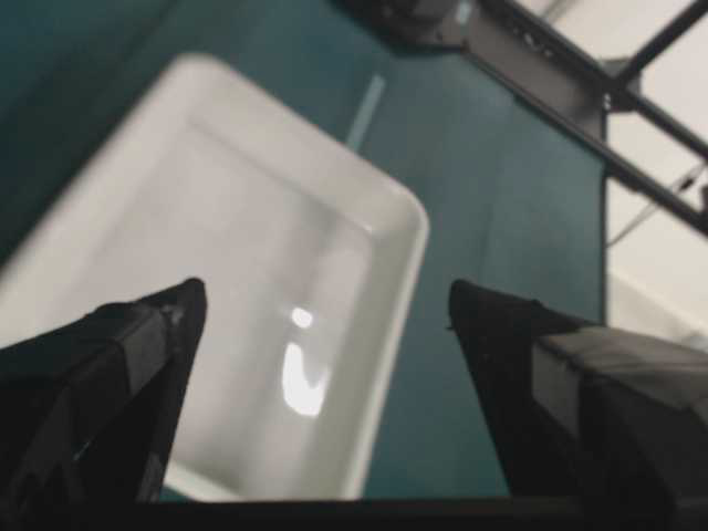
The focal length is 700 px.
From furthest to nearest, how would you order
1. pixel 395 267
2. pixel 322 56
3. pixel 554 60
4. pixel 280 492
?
pixel 554 60 > pixel 322 56 > pixel 395 267 > pixel 280 492

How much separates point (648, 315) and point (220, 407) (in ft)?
5.660

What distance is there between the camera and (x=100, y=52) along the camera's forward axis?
1.734 feet

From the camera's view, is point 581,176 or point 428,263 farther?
point 581,176

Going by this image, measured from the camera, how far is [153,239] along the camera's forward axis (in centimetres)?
46.6

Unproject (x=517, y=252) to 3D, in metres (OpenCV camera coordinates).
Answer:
(0.163, -0.008, 0.653)

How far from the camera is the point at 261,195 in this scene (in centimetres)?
53.3

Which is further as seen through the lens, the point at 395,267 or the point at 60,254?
the point at 395,267

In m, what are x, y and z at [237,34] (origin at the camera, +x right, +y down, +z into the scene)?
(-0.090, -0.197, 0.612)

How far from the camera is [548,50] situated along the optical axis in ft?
2.927

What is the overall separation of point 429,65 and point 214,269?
37.5 cm

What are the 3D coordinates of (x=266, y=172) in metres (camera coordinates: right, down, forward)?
(-0.058, -0.069, 0.546)

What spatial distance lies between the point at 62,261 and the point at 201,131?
0.164m

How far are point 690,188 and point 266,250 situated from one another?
0.662m

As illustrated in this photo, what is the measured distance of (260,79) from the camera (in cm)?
59.9

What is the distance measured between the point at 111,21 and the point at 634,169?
23.28 inches

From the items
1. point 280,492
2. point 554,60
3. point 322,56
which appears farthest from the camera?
point 554,60

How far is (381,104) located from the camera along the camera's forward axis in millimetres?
662

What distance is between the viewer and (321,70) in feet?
2.114

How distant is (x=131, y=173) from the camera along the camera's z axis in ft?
1.577

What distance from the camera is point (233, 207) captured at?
1.685 ft

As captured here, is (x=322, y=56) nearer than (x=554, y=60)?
Yes

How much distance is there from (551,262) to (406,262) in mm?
214
